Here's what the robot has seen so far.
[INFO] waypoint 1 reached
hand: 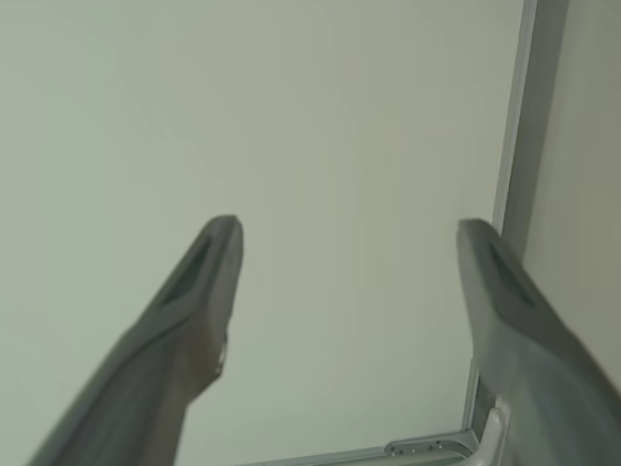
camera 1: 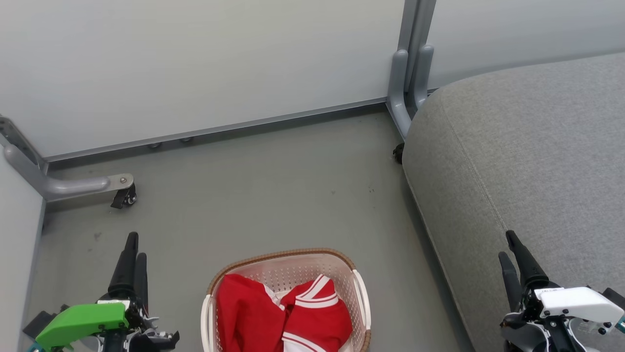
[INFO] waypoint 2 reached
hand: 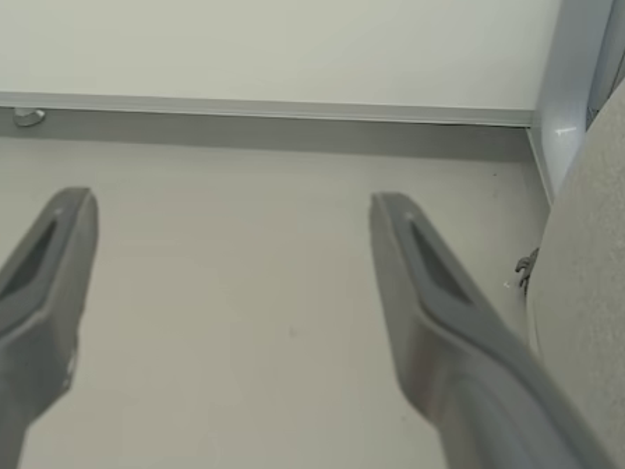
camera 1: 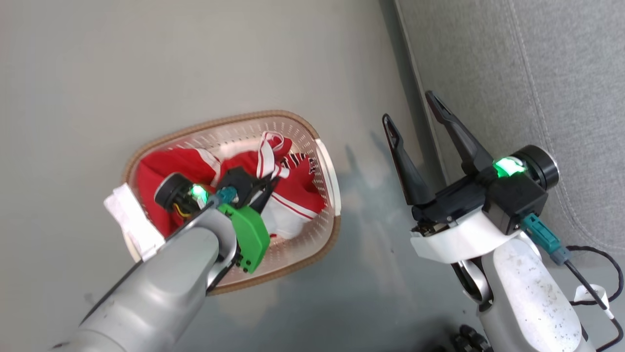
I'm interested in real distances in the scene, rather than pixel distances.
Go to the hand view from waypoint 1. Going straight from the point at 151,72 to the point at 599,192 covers 59.5 cm.
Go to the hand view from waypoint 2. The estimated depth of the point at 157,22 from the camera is 62.1 cm.
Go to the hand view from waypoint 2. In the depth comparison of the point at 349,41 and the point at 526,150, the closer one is the point at 349,41.
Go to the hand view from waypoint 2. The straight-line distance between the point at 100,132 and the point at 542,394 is 73.0 cm.
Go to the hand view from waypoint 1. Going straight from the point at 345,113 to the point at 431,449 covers 66.6 cm.
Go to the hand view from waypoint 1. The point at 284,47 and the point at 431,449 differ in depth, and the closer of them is the point at 284,47.
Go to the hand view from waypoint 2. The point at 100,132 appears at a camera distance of 74.8 cm.
